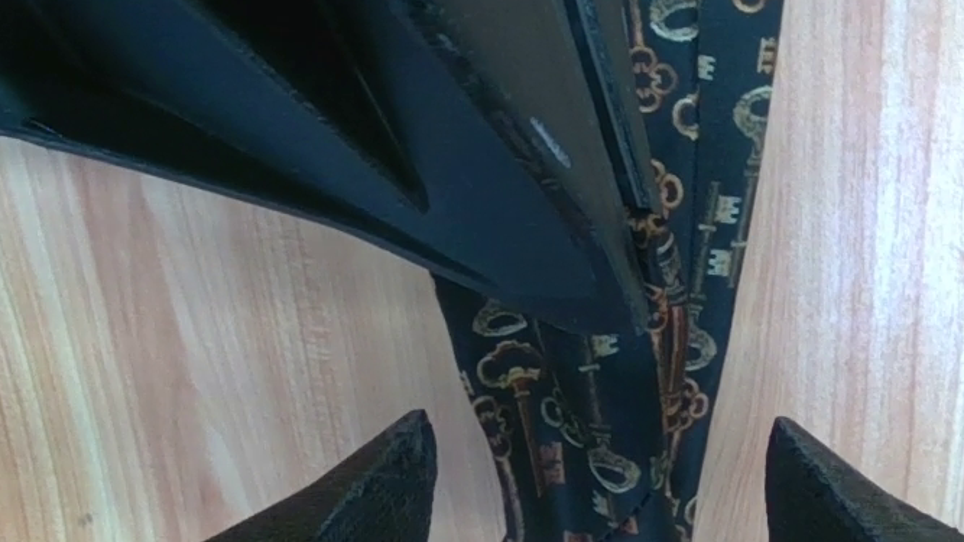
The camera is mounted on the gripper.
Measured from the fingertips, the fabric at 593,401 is 1.6 centimeters away.
